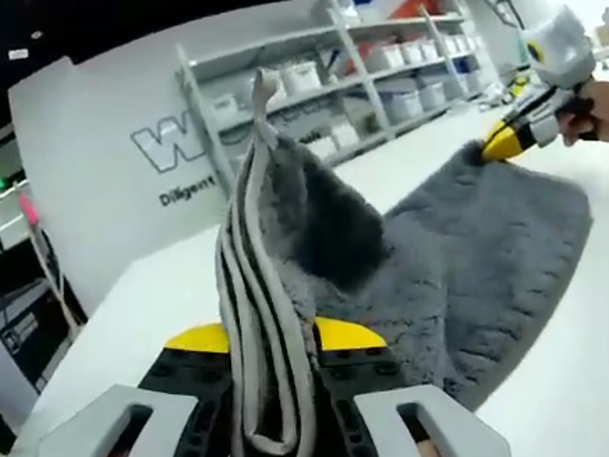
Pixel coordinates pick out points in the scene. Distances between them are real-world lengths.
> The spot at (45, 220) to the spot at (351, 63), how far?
3.66 meters.
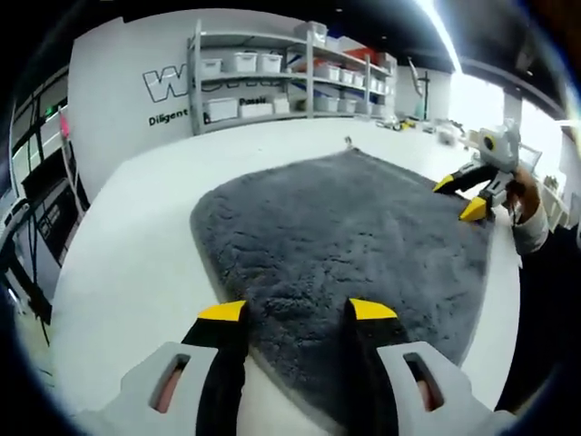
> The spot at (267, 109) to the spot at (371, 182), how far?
2.53 meters.
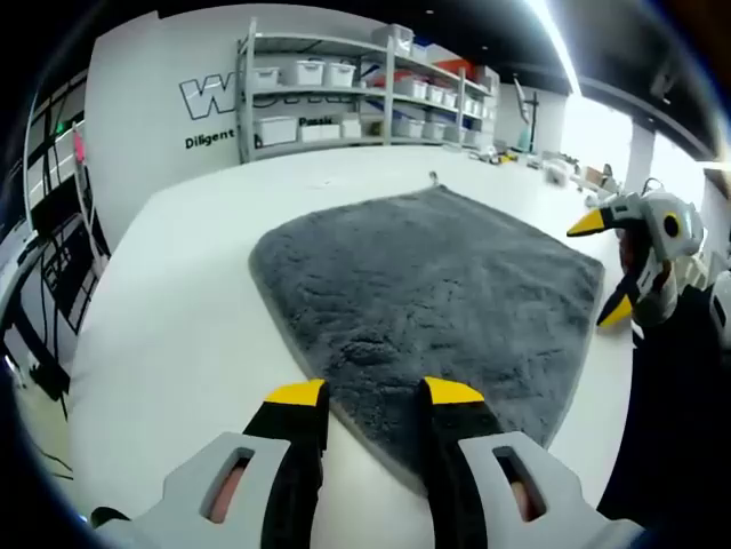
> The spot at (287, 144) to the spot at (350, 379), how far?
2.36 meters.
